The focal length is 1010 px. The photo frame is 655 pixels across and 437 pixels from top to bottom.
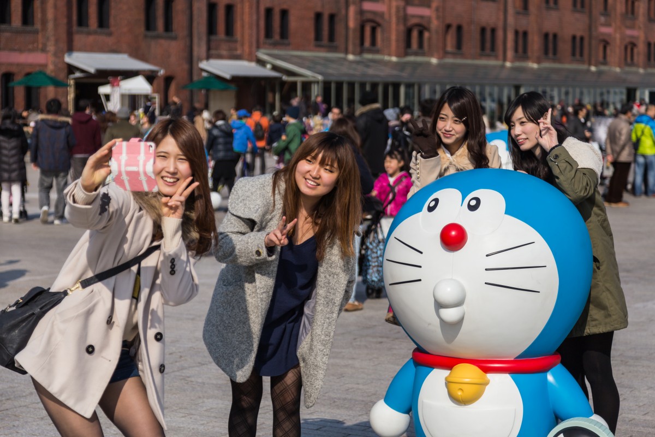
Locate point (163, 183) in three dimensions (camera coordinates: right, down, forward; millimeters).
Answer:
(-614, -130, 3799)

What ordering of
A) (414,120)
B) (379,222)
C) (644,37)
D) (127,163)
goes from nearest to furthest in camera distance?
(127,163), (414,120), (379,222), (644,37)

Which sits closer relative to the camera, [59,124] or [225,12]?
[59,124]

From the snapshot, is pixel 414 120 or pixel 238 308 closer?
pixel 238 308

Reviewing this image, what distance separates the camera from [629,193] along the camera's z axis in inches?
876

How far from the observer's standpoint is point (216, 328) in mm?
4293

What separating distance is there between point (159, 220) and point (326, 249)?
32.0 inches

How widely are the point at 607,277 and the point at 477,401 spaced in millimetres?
951

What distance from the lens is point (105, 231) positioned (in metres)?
3.63

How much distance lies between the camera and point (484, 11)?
57.6 meters

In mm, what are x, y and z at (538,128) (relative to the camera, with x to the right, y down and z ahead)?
(934, -400, 4488)

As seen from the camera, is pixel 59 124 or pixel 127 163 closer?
pixel 127 163

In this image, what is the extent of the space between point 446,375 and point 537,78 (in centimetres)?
5488

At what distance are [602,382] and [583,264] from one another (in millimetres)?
859

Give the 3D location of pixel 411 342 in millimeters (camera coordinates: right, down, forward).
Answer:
(659, 970, 7922)

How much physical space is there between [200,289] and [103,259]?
21.6 feet

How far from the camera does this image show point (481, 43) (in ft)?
190

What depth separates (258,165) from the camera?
29078 mm

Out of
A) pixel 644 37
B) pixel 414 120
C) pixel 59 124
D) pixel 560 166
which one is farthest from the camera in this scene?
pixel 644 37

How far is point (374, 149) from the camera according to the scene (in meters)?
12.4

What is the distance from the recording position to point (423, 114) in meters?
11.4

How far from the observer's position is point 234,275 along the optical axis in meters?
4.25

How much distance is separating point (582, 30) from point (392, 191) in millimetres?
59468
